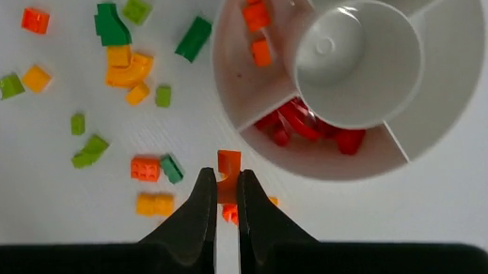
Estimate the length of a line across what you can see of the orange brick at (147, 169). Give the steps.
True size ≈ 2.5 cm
Endpoints: (131, 169), (159, 169)
Apparent size = 159 - 131 = 28 px
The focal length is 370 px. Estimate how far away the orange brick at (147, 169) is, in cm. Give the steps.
Distance = focal length · true size / apparent size = 370 · 2.5 / 28 = 33.0 cm
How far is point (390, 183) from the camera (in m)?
0.323
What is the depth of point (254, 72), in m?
0.272
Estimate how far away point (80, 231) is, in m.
0.351
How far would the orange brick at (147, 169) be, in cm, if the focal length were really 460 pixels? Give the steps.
Distance = focal length · true size / apparent size = 460 · 2.5 / 28 = 41.1 cm
